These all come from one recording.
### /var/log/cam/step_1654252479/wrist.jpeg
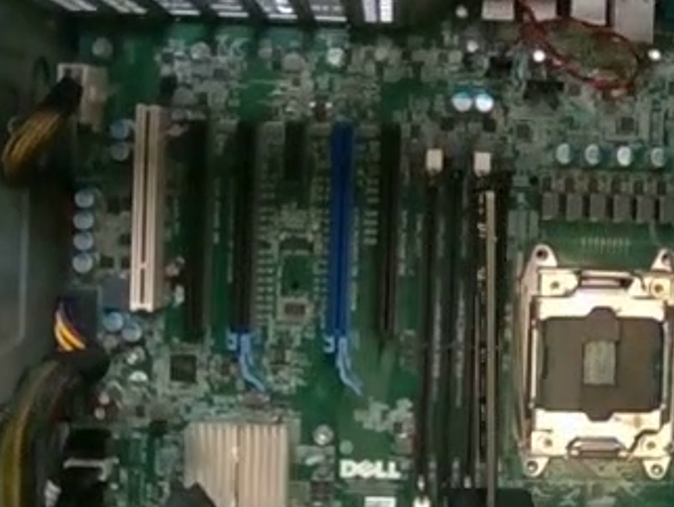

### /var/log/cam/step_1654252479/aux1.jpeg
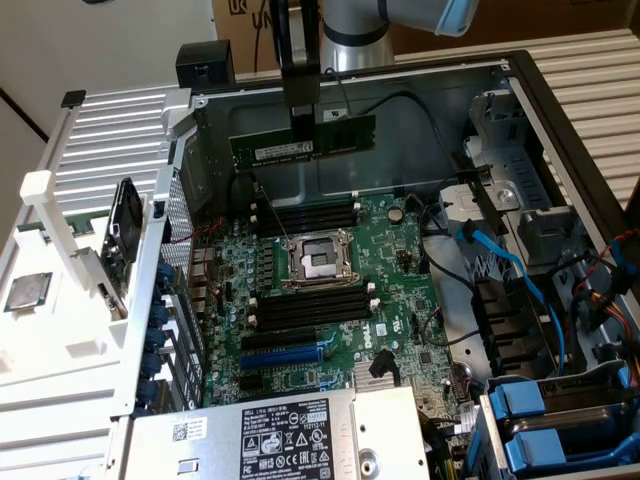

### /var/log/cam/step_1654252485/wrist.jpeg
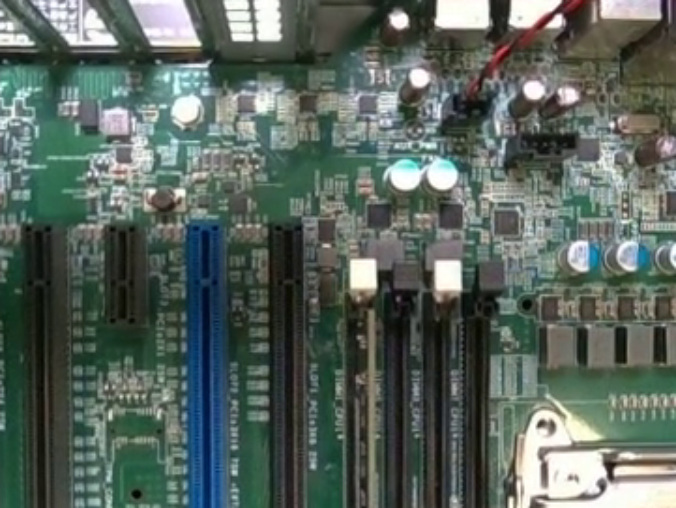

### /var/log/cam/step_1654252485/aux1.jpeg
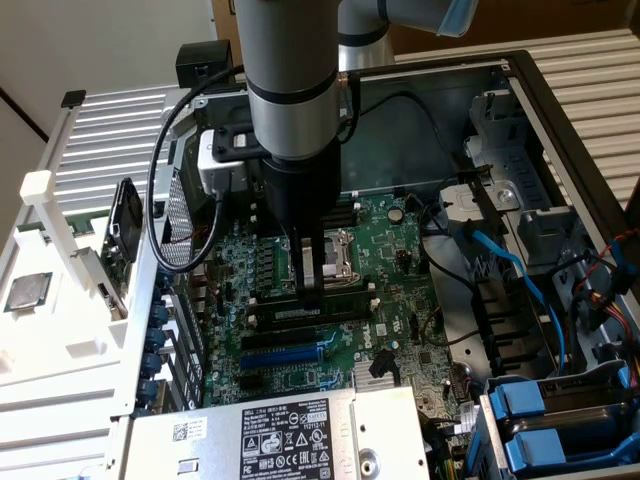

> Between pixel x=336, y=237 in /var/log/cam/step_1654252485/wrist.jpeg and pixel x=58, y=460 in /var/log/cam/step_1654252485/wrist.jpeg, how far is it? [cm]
Straight line: 9 centimeters.
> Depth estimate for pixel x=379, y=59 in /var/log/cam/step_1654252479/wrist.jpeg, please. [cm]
36 centimeters or so.
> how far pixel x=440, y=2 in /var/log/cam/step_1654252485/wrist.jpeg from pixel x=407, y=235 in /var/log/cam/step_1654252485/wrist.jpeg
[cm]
Estimated: 6 centimeters.
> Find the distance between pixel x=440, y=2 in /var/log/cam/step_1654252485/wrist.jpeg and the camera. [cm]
Depth: 18 centimeters.
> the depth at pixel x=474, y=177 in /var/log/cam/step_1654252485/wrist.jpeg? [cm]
It's roughly 20 centimeters from the lens.
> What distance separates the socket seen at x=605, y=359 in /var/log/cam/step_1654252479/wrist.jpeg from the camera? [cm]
Approximately 36 centimeters.
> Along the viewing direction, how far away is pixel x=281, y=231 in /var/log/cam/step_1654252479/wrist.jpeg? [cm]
Roughly 37 centimeters from the viewpoint.
